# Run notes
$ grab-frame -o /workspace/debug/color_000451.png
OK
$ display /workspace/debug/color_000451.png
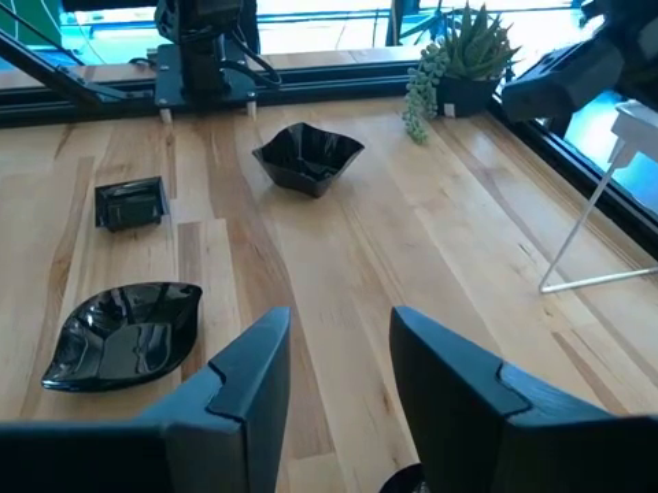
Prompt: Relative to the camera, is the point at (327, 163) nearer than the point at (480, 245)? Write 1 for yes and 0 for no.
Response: 0

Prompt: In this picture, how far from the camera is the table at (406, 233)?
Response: 41.7 centimetres

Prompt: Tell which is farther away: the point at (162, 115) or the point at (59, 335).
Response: the point at (162, 115)

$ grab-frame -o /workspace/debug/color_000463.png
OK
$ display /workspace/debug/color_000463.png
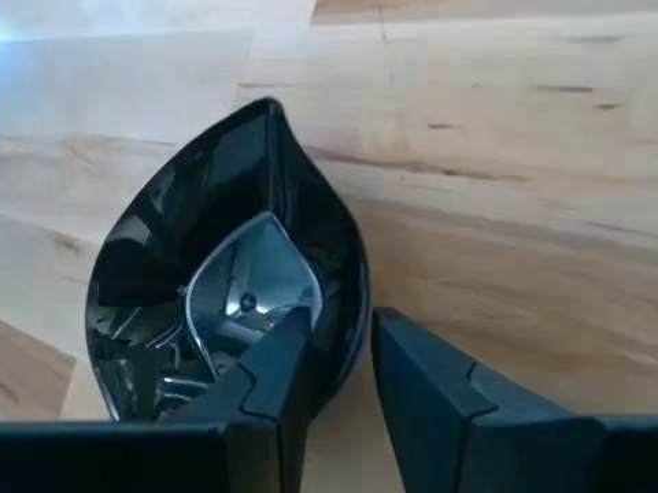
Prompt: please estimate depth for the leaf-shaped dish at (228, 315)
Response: 11.6 centimetres

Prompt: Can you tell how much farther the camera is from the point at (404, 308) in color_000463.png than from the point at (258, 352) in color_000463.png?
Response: 4.7 centimetres

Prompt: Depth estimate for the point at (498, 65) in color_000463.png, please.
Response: 12.8 centimetres

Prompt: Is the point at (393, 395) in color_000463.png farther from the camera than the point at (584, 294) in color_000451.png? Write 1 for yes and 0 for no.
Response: 0

